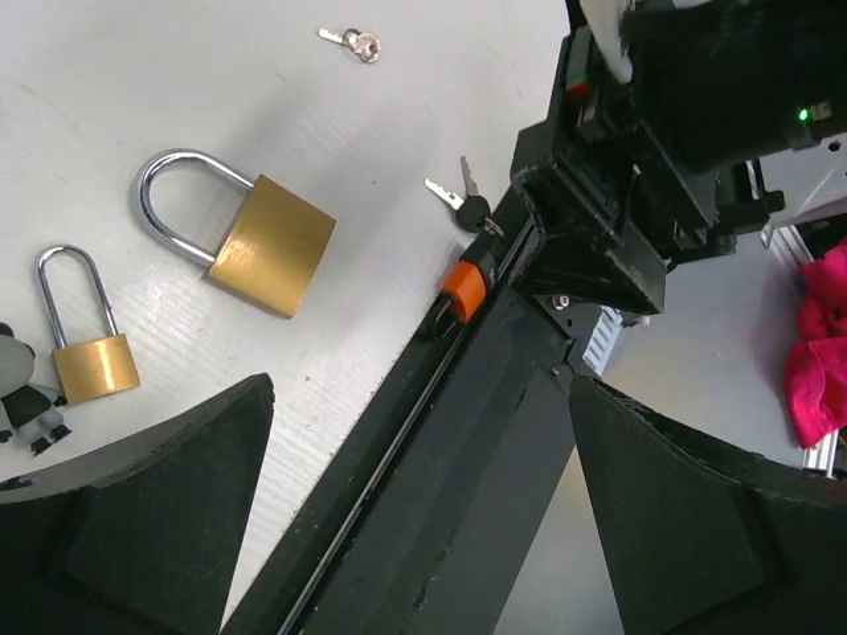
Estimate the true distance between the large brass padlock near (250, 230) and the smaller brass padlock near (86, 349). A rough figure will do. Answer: Roughly 4 in.
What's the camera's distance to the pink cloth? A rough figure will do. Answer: That's 24 in.
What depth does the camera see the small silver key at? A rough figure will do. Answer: Close to 13 in.
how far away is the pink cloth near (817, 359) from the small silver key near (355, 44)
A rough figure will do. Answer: Estimated: 25 in.
